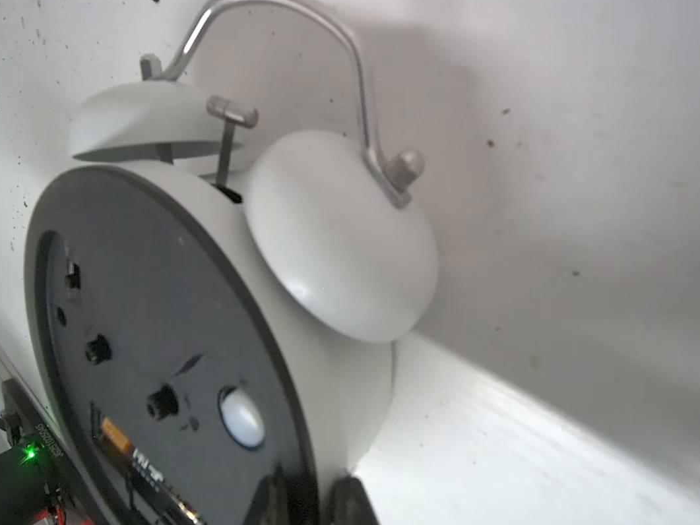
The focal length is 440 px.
does the camera sit more than 0.2 m from pixel (189,390)
No

How far back is pixel (382,447) relative to pixel (555,48), as seen by the camera? Reply in plain English.
Pixel (382,447) is farther by 0.05 m.

please estimate depth for pixel (461,112)
Reply in plain English.
Around 0.11 m.

More than 0.04 m between the camera and pixel (662,154)?
Yes

Estimate the distance that separates pixel (382,447) and pixel (589,111). Reply in plain English.
approx 0.10 m

Taking depth into account, what's the distance between pixel (461,112) and pixel (189,390)? Reply in plain English.
Straight line: 0.08 m.

Estimate the distance that separates pixel (662,154) and pixel (570,102). Reply in plain English.
I get 0.02 m.

